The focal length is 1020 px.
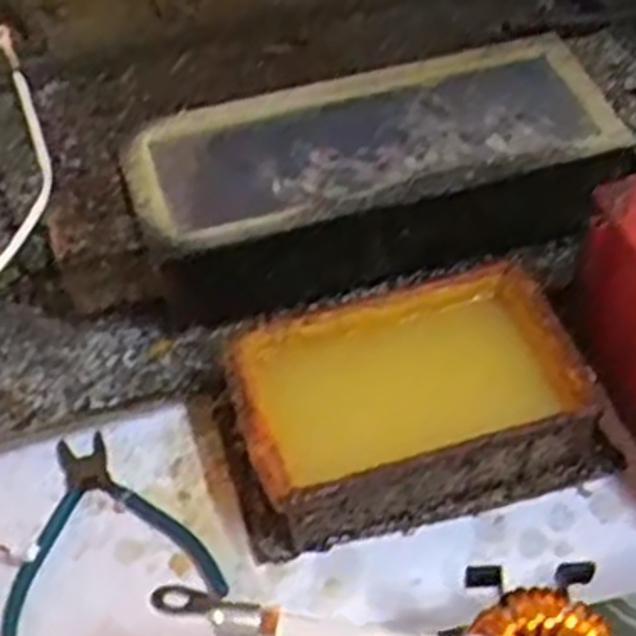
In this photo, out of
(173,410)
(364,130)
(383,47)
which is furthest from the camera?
(383,47)

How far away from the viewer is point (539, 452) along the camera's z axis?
1.965 feet

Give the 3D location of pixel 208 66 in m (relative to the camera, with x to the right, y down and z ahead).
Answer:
(-0.101, -0.236, 0.999)

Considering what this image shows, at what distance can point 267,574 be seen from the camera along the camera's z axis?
59.7 centimetres

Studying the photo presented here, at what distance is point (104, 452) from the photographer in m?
0.670

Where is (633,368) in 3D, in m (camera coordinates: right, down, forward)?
(0.219, 0.035, 0.691)

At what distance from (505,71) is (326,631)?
479mm

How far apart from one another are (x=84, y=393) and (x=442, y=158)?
293mm

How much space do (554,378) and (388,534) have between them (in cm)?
13.9

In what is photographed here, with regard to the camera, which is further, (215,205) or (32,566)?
(215,205)

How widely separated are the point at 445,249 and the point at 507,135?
15.2 centimetres

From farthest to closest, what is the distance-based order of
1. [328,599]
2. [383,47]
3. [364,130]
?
1. [383,47]
2. [364,130]
3. [328,599]

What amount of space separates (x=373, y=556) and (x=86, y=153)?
45.8 centimetres

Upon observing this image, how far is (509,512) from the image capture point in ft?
1.996

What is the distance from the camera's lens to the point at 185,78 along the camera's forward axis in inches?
39.02

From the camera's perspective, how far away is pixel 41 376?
2.340 feet

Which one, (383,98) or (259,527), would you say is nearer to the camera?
(259,527)

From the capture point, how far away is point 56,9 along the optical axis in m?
1.098

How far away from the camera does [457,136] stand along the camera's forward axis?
2.405 feet

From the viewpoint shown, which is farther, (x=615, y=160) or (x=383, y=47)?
(x=383, y=47)

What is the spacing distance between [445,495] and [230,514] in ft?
0.436

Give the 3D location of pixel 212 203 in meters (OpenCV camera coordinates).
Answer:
(-0.070, -0.076, 0.702)

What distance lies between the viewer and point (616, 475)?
62.3cm
